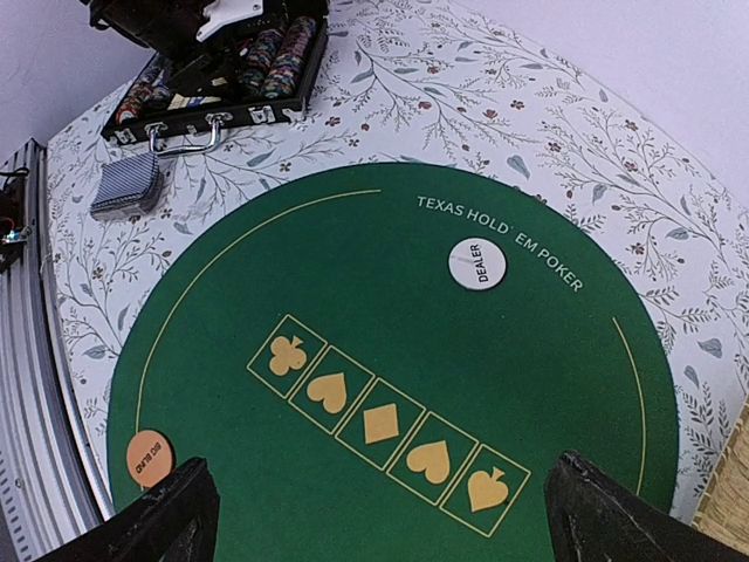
Prompt: Hooking the orange disc and towing it leftward across the picture would take it which way, away from the centre or toward the centre?
Response: away from the centre

Prompt: Suppose a fan blew on the orange disc from the side that faces the centre of the picture. Which way would it get pushed, right or left?
Response: left

Prompt: Pulling the black case near <253, 111> to centre it in the picture: is the leading edge its left or right side?
Response: right

